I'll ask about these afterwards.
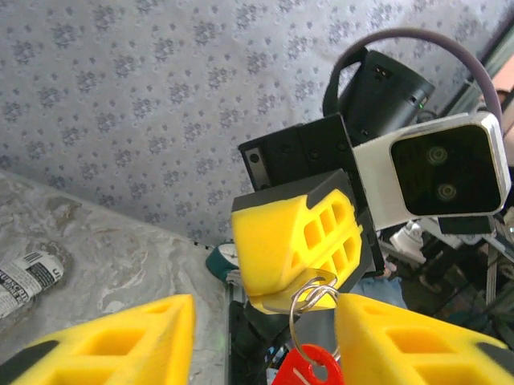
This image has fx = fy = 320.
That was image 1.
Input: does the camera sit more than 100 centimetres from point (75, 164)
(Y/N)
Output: N
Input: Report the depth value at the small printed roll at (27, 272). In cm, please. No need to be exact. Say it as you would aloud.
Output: forty-five centimetres
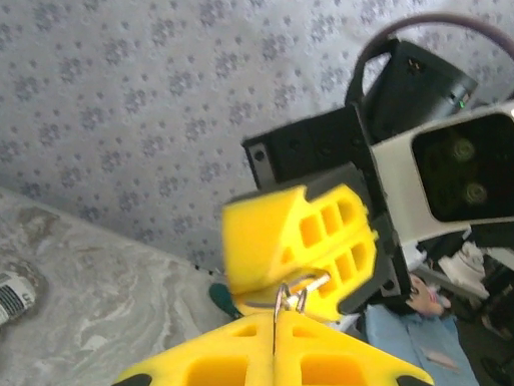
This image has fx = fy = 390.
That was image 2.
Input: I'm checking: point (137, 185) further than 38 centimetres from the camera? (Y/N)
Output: Y
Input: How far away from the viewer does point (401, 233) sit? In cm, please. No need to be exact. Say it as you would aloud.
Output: nineteen centimetres
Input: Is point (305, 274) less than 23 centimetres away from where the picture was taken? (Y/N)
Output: Y
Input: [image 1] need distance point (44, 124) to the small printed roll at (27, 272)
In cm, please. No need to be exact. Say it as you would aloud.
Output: thirty-six centimetres
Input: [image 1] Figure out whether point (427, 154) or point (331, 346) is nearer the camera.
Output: point (427, 154)
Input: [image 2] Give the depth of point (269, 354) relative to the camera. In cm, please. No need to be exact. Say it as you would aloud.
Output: seven centimetres
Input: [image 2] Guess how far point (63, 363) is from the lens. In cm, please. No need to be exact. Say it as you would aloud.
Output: forty-nine centimetres
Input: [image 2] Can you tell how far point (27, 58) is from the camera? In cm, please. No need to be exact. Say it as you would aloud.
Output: sixty-six centimetres
